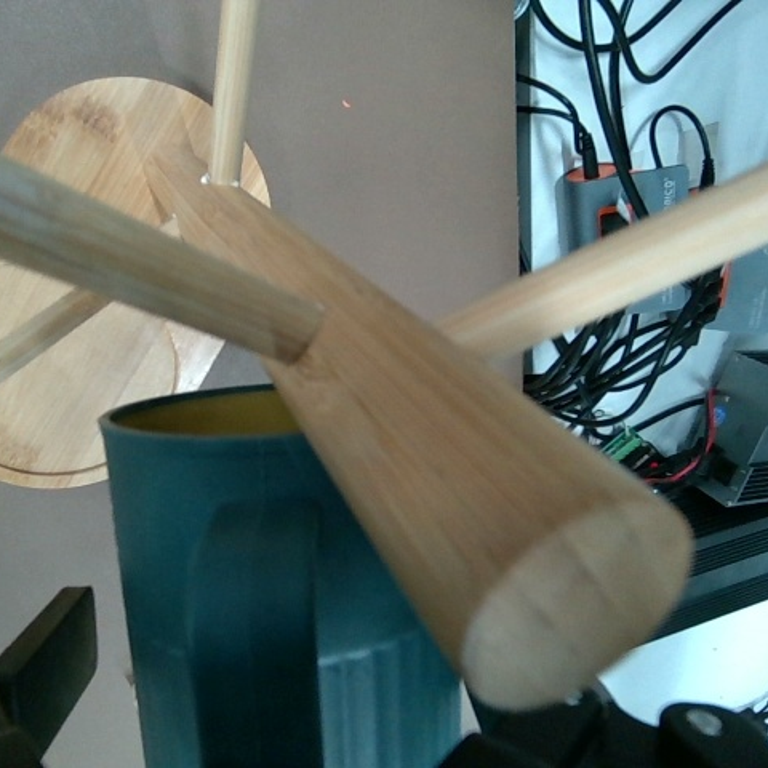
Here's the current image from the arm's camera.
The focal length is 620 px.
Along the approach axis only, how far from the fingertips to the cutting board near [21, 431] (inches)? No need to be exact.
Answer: Roughly 6 in ahead of the tips.
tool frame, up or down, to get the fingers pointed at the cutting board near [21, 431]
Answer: The gripper should go up.
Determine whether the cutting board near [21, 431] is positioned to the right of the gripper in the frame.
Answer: no
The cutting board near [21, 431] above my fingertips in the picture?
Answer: Yes.
